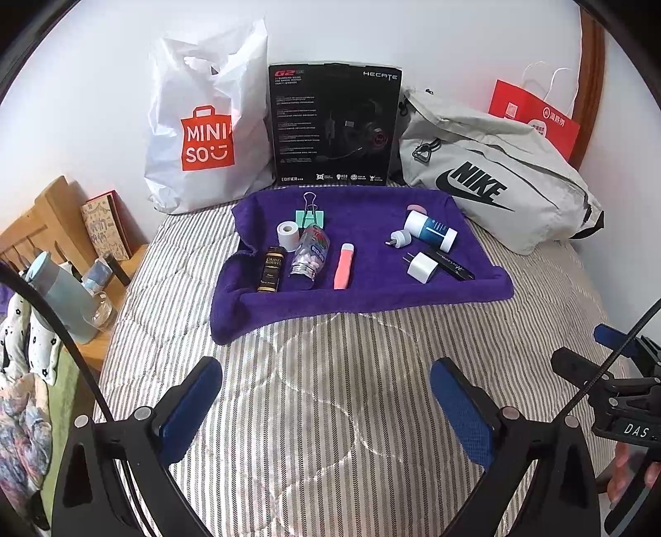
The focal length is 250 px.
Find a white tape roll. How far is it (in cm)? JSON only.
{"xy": [287, 236], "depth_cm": 32.0}
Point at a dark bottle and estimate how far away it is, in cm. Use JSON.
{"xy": [271, 269], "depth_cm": 30.6}
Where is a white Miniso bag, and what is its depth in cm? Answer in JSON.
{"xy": [202, 140], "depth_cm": 29.5}
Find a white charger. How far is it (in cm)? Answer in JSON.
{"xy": [421, 267], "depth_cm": 29.4}
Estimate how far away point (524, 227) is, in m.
0.314
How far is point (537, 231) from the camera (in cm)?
30.2
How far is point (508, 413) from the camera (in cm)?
6.2
